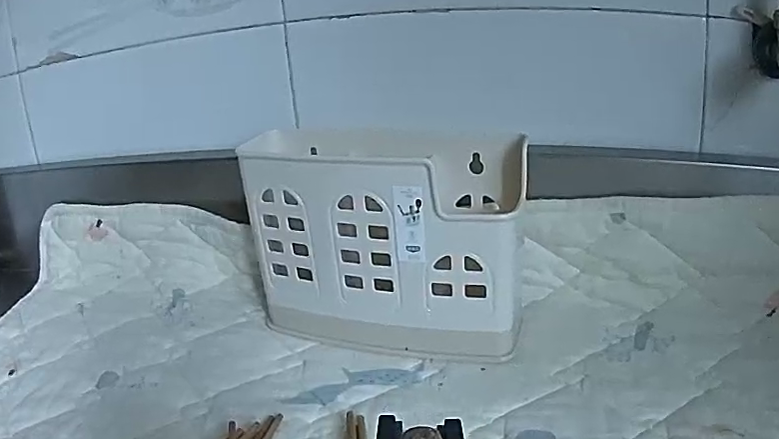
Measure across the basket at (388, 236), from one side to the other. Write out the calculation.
Actual span ≈ 15.5 cm
Edges: (374, 349), (382, 130)
Span in pixels = √((382 - 374)² + (349 - 130)²) = 219 px
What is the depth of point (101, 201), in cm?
56.2
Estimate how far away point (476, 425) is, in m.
0.359
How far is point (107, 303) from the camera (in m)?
0.521
